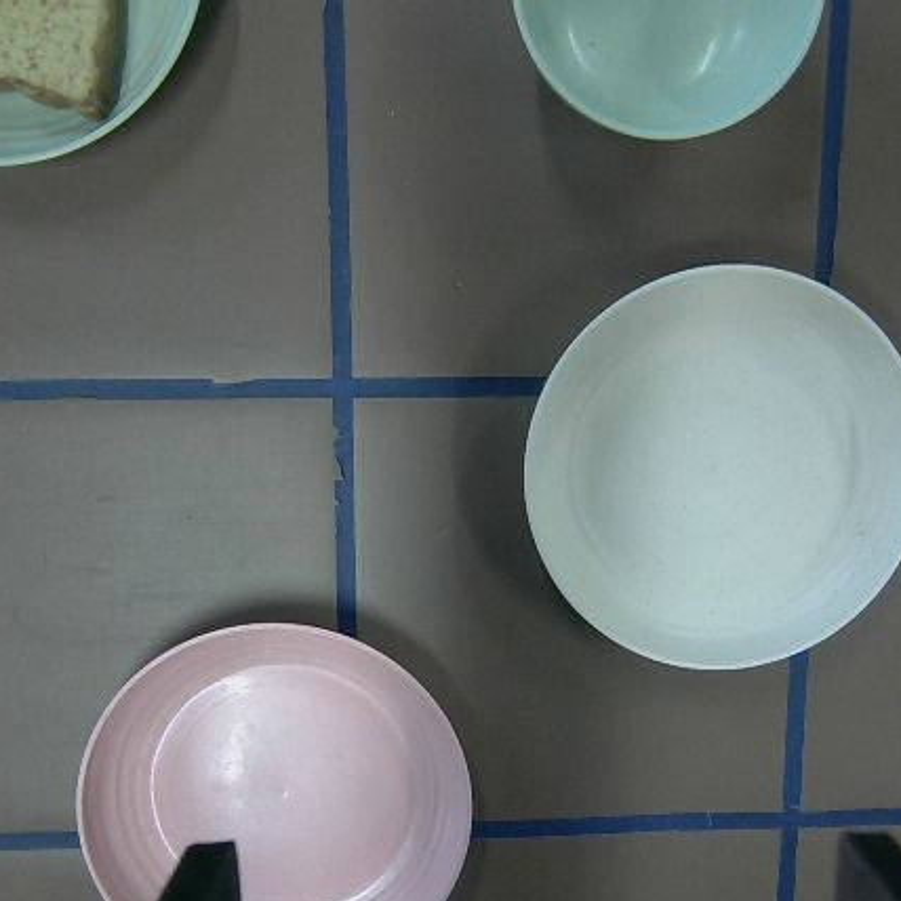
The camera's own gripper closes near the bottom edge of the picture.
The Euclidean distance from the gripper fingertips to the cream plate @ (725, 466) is 374 mm.
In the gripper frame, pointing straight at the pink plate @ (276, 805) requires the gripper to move down.
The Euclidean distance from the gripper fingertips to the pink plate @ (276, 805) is 405 mm.
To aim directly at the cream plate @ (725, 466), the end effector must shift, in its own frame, up.
